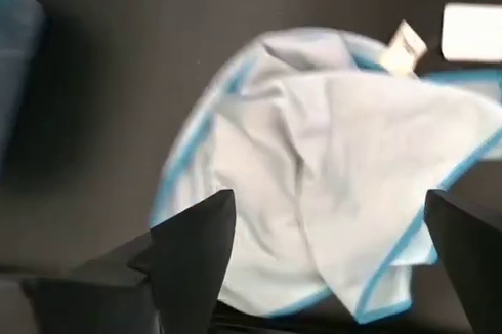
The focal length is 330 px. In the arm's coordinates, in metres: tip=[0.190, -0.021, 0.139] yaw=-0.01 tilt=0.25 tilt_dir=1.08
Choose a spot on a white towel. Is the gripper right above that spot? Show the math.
White towel: pixel (329, 137)
Where the gripper would land: (297, 163)
Offset right in the picture ≈ 0.021 m
Offset up in the picture ≈ 0.015 m
Picture right, in the arm's axes = (cos(yaw), sin(yaw)) = (cos(-0.01), sin(-0.01)) = (1.000, -0.010)
Picture up, in the arm's axes = (-sin(yaw), cos(yaw)) = (0.010, 1.000)
Move = offset right × picture right + offset up × picture up = 0.021 × (1.000, -0.010) + 0.015 × (0.010, 1.000) = (0.021, 0.015) m
Target = tip + move = (0.190, -0.021) + (0.021, 0.015) = (0.211, -0.006) m
Distance to move = √(0.021² + 0.015²) = 0.026 m
Lined up (within 0.02 m)? 0.026 ≥ 0.02, so no
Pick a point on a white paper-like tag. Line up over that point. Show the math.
White paper-like tag: pixel (404, 52)
Where the gripper would land: (297, 163)
Offset right in the picture ≈ 0.080 m
Offset up in the picture ≈ 0.075 m
Picture right, in the arm's axes = (cos(yaw), sin(yaw)) = (cos(-0.01), sin(-0.01)) = (1.000, -0.010)
Picture up, in the arm's axes = (-sin(yaw), cos(yaw)) = (0.010, 1.000)
Move = offset right × picture right + offset up × picture up = 0.080 × (1.000, -0.010) + 0.075 × (0.010, 1.000) = (0.081, 0.074) m
Target = tip + move = (0.190, -0.021) + (0.081, 0.074) = (0.271, 0.053) m
Distance to move = √(0.081² + 0.074²) = 0.110 m
Already lined up (within 0.02 m)? 0.110 ≥ 0.02, so no
